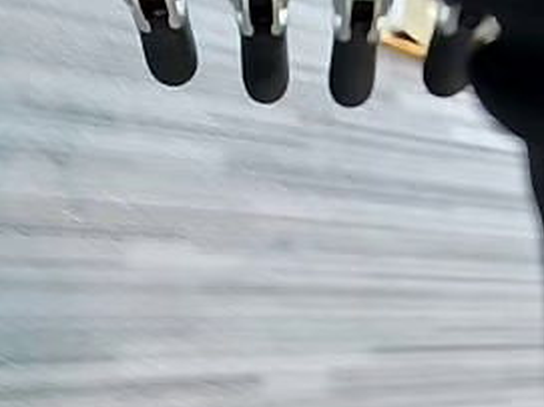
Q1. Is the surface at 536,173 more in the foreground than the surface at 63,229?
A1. Yes

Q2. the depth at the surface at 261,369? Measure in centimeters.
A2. 70.3 cm

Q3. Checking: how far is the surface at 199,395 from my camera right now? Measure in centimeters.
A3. 67.4 cm

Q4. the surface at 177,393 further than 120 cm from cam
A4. No

